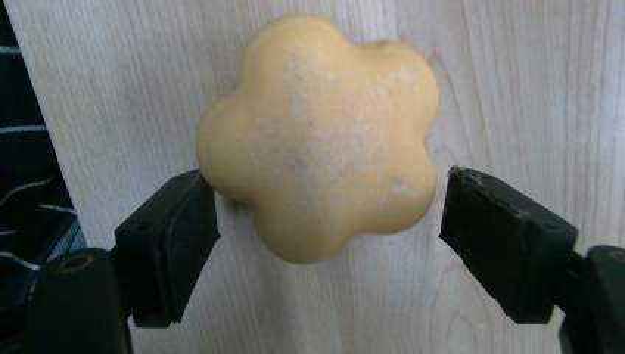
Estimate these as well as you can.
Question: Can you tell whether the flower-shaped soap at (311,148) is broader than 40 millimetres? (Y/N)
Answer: Y.

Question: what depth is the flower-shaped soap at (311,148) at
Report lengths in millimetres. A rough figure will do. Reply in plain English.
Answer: The z-distance from the camera to the flower-shaped soap at (311,148) is 77 millimetres.

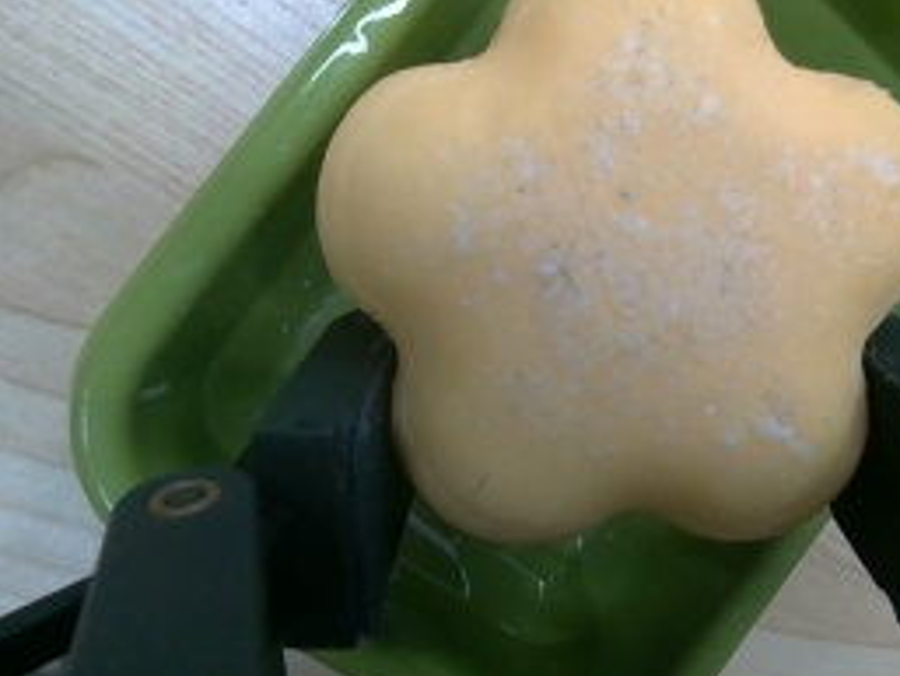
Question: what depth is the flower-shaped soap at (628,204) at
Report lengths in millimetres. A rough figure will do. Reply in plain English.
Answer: The z-distance from the camera to the flower-shaped soap at (628,204) is 71 millimetres.

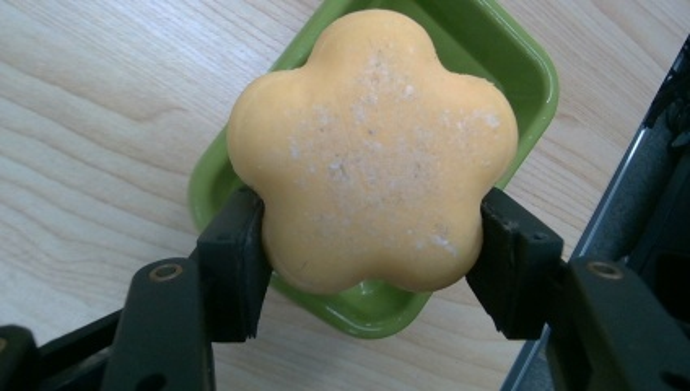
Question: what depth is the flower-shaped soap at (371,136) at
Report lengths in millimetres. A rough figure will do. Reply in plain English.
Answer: The z-distance from the camera to the flower-shaped soap at (371,136) is 74 millimetres.

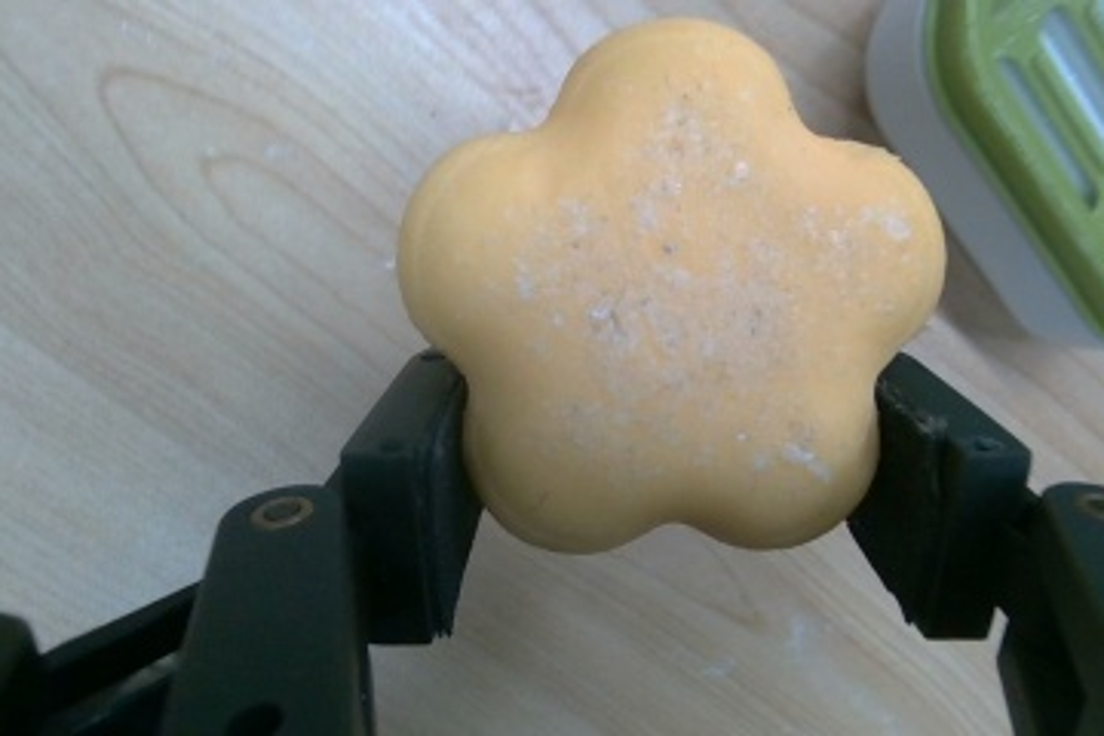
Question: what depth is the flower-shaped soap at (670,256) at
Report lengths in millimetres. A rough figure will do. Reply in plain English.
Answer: The z-distance from the camera to the flower-shaped soap at (670,256) is 74 millimetres.

